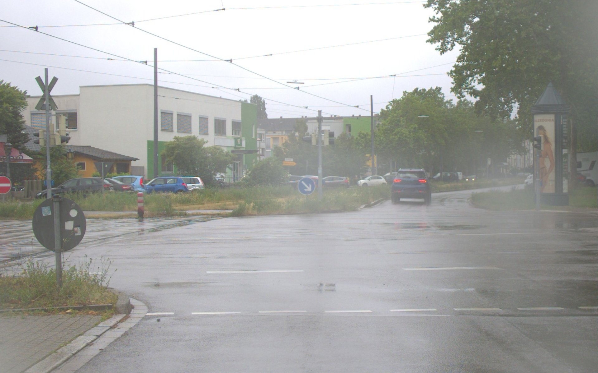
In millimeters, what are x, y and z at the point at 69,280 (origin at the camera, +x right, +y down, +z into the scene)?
(-2492, 1068, 11716)

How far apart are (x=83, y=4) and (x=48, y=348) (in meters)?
2.93

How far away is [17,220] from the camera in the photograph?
3460cm

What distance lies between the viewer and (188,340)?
31.2 feet

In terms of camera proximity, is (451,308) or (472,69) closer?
(451,308)

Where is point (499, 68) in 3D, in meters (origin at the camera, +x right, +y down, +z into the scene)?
(10.46, -5.87, 55.05)

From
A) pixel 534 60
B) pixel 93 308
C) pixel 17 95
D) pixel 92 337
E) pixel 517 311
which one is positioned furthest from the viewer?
pixel 17 95

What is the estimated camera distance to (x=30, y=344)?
8.98 m

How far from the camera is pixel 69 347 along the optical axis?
8.88 metres

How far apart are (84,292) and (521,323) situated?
448cm

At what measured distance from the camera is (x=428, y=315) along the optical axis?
1118 cm

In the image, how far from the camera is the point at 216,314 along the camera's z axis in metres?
10.9

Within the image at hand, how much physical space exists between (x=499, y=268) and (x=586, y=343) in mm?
6579

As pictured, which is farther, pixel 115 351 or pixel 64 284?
pixel 64 284

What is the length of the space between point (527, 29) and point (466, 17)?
2.98m

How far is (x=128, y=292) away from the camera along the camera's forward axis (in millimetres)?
12317

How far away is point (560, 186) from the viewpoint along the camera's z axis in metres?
46.0

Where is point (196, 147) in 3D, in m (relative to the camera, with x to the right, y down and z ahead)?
(-7.28, -2.52, 77.54)

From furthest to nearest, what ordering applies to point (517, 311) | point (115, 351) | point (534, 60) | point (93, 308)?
point (534, 60)
point (517, 311)
point (93, 308)
point (115, 351)

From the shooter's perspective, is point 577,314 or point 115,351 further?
point 577,314

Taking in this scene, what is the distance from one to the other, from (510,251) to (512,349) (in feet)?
33.0

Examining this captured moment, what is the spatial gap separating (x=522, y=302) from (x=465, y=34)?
128ft

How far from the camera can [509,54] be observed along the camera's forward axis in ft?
163
